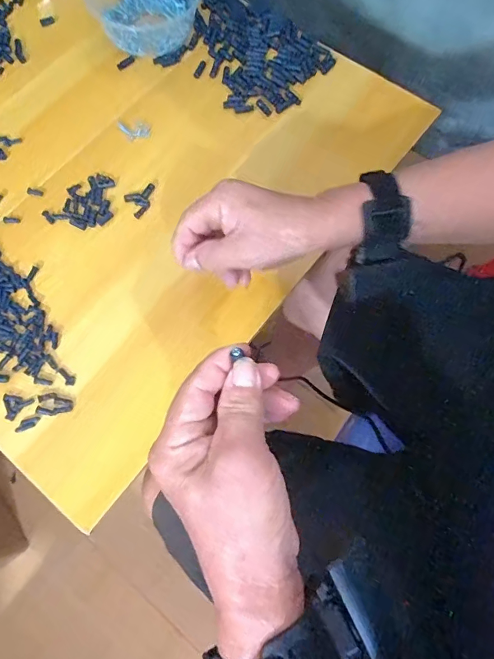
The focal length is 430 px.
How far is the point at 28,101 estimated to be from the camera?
0.500 metres

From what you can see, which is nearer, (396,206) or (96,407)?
(396,206)

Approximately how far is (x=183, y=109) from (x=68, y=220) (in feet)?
0.633

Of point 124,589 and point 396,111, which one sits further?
point 124,589

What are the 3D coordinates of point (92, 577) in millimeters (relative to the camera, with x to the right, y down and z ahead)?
(-303, 483, 830)

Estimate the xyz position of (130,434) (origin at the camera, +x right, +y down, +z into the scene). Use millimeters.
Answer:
(-111, 99, 405)

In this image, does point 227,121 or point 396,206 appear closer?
point 396,206

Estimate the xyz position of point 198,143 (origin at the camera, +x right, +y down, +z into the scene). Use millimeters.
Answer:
(-57, -215, 494)

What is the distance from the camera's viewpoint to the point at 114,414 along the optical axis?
407 mm

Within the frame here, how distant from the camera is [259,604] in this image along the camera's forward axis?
207mm

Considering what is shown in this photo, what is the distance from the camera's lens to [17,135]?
486mm

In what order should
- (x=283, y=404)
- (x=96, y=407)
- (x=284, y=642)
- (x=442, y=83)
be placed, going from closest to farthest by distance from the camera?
(x=284, y=642)
(x=283, y=404)
(x=96, y=407)
(x=442, y=83)

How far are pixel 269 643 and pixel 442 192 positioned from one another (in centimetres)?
31.1

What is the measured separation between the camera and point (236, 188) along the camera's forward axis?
13.13 inches

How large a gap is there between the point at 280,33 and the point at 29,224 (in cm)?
38.7

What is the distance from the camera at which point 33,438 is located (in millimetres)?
388

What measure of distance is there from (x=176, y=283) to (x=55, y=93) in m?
0.297

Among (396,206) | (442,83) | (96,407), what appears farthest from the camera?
(442,83)

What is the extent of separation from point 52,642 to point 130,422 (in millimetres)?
676

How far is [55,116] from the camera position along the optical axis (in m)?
0.498

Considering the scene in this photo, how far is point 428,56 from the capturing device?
0.877 meters

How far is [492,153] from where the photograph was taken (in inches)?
12.76

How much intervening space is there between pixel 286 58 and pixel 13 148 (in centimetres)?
34.5
